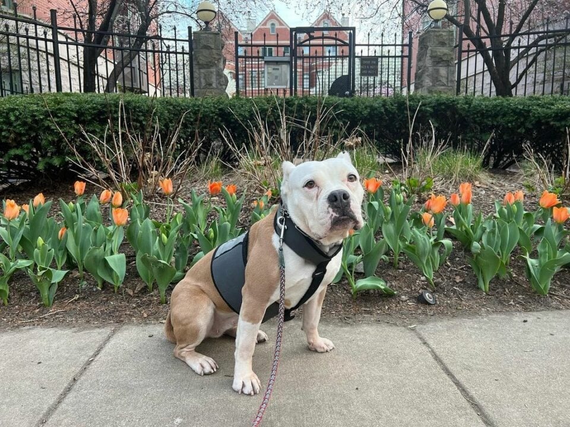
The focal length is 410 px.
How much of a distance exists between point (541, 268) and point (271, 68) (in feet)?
36.8

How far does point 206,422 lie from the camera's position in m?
1.94

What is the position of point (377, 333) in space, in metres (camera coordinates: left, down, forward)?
(-0.63, 0.82, 2.84)

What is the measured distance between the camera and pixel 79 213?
359 centimetres

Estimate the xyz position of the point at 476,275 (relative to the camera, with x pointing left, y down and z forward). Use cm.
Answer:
(-158, 51, 342)

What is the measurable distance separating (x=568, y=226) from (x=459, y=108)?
3.92 metres

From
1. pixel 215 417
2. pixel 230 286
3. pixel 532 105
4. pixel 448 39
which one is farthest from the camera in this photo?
pixel 448 39

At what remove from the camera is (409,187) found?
523 centimetres

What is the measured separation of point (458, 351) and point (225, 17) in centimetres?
2070

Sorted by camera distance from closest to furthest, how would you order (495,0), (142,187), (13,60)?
(142,187)
(13,60)
(495,0)

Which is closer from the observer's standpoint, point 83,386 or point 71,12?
point 83,386

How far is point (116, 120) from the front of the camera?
241 inches

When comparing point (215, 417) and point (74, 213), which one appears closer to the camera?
point (215, 417)

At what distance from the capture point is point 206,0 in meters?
11.2

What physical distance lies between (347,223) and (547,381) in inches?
57.8

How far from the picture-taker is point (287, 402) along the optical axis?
6.87 feet

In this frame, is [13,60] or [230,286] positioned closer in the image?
[230,286]

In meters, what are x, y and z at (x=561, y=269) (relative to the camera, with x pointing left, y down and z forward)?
(-2.41, 0.49, 3.61)

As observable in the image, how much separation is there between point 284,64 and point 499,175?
25.7 ft

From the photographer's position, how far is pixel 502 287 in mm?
3412

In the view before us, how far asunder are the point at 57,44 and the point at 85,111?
15.4 feet

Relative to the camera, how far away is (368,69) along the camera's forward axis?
14203 millimetres

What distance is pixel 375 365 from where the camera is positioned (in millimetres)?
2426
